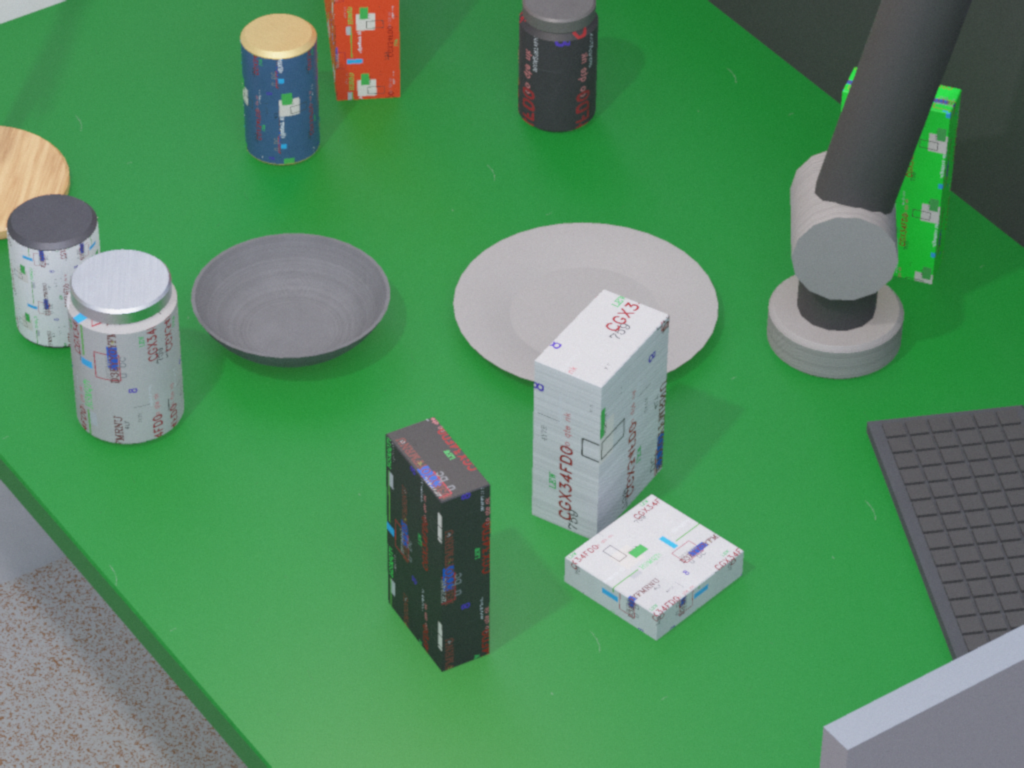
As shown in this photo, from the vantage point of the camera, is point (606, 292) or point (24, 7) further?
point (24, 7)

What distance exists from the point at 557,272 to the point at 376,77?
303mm

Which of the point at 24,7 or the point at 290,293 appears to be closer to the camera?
the point at 290,293

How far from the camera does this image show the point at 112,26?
3.313 meters

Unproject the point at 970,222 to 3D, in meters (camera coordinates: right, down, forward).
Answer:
(0.398, -0.140, 3.098)

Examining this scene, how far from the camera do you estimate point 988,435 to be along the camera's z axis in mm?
2857

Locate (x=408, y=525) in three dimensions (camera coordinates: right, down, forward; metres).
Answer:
(-0.076, 0.104, 2.633)

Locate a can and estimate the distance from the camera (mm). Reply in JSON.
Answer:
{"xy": [280, 89], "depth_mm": 3093}

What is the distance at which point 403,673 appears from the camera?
2669 millimetres

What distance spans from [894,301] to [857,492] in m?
0.206

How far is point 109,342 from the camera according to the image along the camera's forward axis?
278.9 cm

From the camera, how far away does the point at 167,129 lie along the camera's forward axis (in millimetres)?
3191

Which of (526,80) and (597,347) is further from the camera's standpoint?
(526,80)

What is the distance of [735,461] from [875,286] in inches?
7.19

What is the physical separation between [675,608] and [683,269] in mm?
421

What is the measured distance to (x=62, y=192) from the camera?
3.098 metres

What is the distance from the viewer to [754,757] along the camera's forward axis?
2.606 m

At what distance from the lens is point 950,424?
9.420ft
